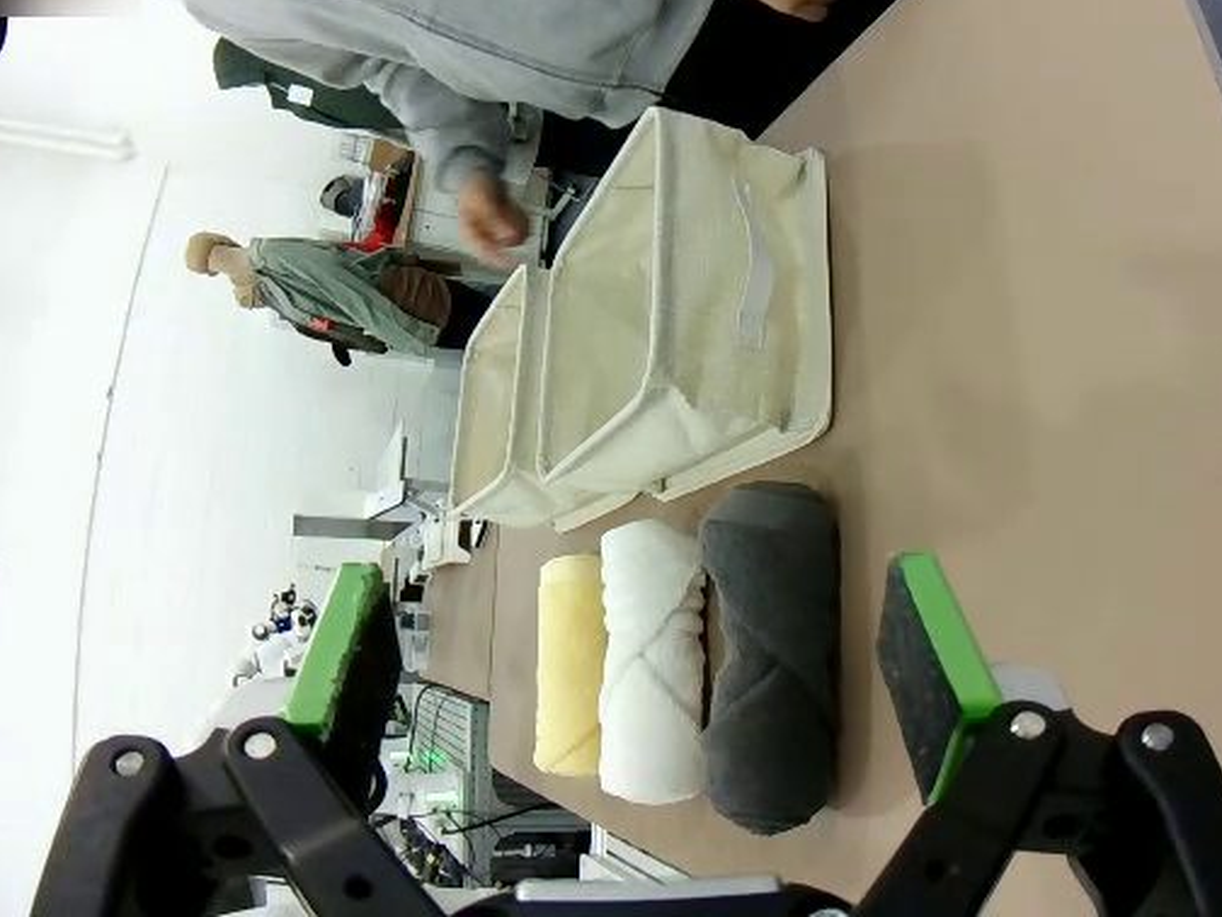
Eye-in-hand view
**Can the hand, opened 10 cm, get around the roll at (655,663)?**
yep

**Which is nearer to us in this shot, the dark grey towel at (767,539) or the roll at (655,663)?**
dark grey towel

